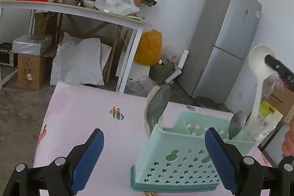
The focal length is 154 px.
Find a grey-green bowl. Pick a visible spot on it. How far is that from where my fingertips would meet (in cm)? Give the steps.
Where the fingertips would meet: pixel (154, 130), depth ~ 13.1 cm
Grey-green bowl: pixel (158, 106), depth ~ 19.7 cm
Forward = object depth - fingertip depth = 19.7 - 13.1 = 6.6 cm
Right of the fingertips ~ 0.4 cm
Down from the fingertips ~ -1.4 cm
Total distance = sqrt(forward**2 + right**2 + down**2) = sqrt(6.6**2 + 0.4**2 + (-1.4)**2) = 6.8 cm
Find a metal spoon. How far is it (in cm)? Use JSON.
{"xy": [236, 124], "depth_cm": 23.2}
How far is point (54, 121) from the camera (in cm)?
28.5
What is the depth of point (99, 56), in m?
1.340
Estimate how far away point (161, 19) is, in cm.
195.5
